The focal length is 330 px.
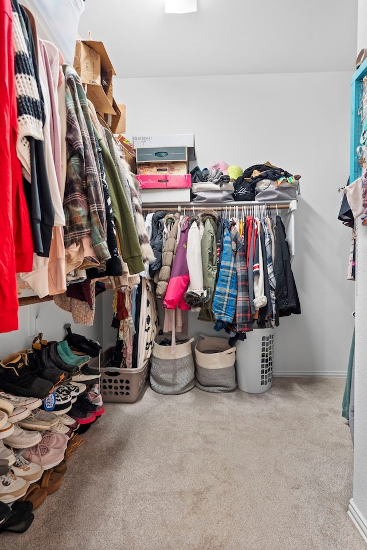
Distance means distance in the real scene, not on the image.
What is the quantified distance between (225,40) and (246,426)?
273cm

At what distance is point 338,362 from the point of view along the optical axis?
296cm

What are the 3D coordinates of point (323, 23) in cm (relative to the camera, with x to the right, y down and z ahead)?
(96, -173, 224)

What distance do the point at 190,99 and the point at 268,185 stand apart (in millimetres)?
1139

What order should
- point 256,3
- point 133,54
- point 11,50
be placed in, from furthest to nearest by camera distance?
1. point 133,54
2. point 256,3
3. point 11,50

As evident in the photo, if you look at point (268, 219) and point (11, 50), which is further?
point (268, 219)

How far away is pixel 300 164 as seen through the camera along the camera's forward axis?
115 inches

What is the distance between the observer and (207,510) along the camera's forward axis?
1.35 metres

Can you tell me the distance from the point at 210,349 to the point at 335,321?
117 cm

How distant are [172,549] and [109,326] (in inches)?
81.3

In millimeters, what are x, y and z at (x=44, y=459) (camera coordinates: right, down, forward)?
(-616, 820, 1443)

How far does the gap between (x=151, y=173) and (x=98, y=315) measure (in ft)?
4.46

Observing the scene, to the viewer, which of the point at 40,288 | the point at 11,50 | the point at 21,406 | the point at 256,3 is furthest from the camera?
the point at 256,3

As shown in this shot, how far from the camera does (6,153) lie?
68cm

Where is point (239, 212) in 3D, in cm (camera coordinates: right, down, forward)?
(50, -55, 286)

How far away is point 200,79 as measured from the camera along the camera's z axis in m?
2.93

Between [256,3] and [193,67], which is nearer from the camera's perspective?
[256,3]

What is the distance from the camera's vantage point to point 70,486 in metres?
1.50

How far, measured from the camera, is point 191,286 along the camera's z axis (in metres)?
2.47

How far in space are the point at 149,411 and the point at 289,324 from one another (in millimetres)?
1494

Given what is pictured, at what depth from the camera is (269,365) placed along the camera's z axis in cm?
262

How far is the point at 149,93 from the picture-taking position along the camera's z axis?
116 inches

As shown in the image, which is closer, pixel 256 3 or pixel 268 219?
pixel 256 3
